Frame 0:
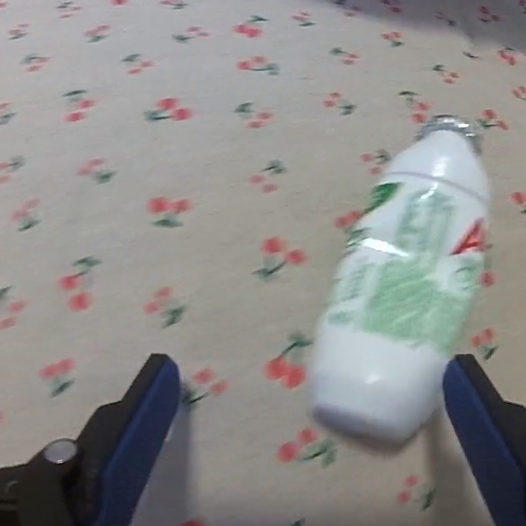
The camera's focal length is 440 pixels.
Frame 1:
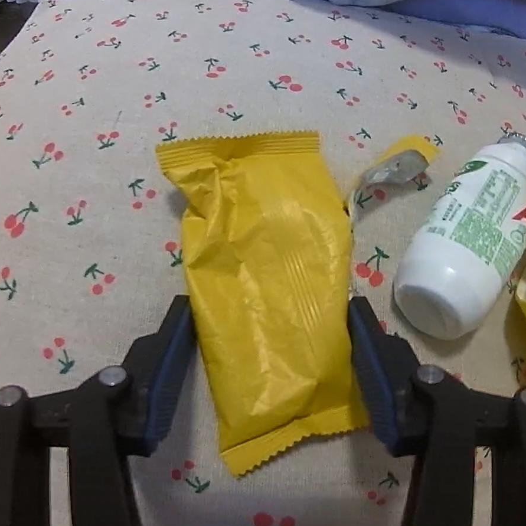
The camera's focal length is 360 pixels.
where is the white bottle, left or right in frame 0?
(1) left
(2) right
(2)

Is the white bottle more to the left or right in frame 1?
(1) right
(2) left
(1)

